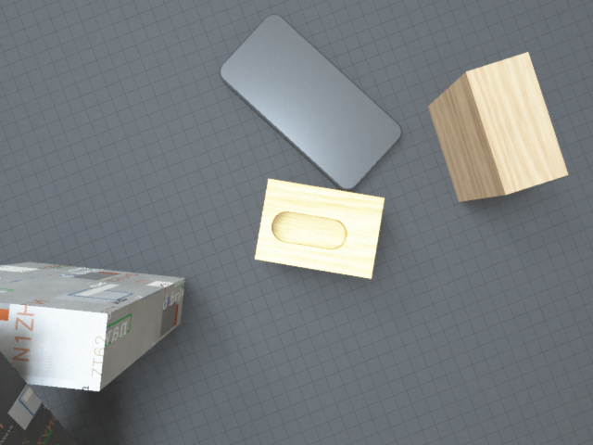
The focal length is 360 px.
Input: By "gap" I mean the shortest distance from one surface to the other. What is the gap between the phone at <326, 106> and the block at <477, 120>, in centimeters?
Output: 2.8 centimetres
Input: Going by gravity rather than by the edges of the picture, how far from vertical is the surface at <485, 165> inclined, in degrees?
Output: 0°
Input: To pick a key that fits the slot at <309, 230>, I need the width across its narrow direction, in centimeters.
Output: 2.0 centimetres
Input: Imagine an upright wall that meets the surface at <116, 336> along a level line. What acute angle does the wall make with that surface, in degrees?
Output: 0°
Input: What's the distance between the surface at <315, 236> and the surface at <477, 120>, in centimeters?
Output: 13.1 centimetres
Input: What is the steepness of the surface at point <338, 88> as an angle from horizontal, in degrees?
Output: 0°
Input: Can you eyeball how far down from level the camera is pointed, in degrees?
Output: 89°
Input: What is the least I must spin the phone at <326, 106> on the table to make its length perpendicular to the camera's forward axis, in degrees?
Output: 43°
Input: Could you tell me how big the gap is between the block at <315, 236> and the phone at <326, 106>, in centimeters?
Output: 0.7 centimetres
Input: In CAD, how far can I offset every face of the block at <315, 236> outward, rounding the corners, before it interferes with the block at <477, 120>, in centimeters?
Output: 7.3 centimetres
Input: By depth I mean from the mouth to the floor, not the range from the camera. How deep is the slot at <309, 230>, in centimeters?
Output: 1.4 centimetres
